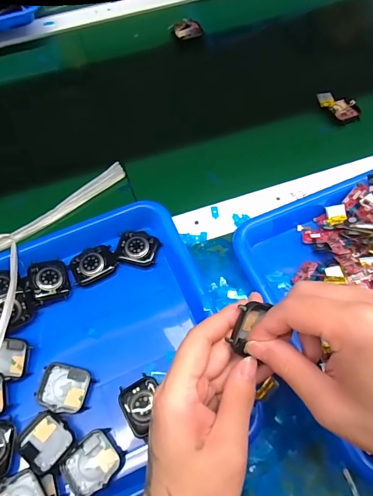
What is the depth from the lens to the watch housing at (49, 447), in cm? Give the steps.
Edges: (64, 421), (26, 461)
Physical size across the view ≈ 4.6 cm
Size in the image = √((64 − 26)² + (461 − 421)²) = 55 px
Focal length ≈ 360 px
Distance = focal length × physical size / size in the image = 360 × 4.6 / 55 = 30.1 cm
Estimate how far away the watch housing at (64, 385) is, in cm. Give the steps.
Edges: (71, 365), (55, 413)
Physical size across the view ≈ 4.5 cm
Size in the image = √((71 − 55)² + (413 − 365)²) = 51 px
Distance = focal length × physical size / size in the image = 360 × 4.5 / 51 = 31.8 cm
